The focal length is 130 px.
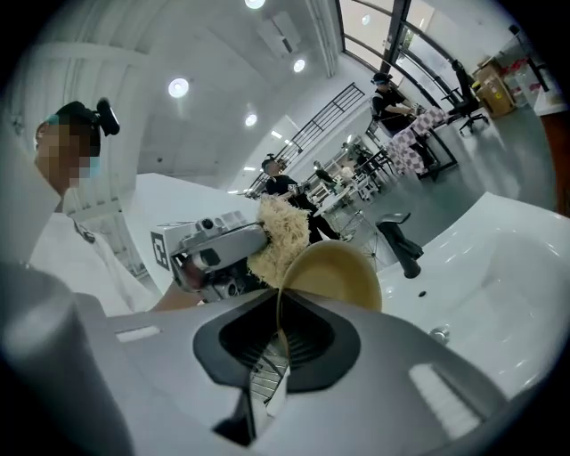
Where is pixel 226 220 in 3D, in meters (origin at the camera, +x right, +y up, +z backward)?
(-1.271, 0.066, -2.943)

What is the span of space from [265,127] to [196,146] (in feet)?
11.193

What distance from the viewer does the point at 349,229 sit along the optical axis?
7.459ft

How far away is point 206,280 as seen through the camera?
0.156m

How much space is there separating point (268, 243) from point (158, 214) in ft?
9.436

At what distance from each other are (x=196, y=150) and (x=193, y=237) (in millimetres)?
6619

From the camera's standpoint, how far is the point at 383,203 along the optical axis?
198.0 centimetres

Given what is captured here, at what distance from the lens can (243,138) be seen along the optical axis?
18.915 ft

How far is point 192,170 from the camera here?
5.502 metres

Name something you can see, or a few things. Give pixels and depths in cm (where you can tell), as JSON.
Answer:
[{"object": "scrubber", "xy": [280, 232], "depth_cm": 12.8}, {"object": "bowl", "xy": [337, 278]}]

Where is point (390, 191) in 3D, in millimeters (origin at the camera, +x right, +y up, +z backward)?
(2037, 591, -2102)

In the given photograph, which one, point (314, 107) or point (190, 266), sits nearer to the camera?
point (190, 266)

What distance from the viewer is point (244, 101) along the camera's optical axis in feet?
13.493

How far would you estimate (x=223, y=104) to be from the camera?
3769mm

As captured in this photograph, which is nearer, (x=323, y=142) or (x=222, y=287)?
(x=222, y=287)

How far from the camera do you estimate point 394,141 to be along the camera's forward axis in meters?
1.233

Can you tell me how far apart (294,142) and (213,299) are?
22.132 feet

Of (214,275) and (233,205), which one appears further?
(233,205)
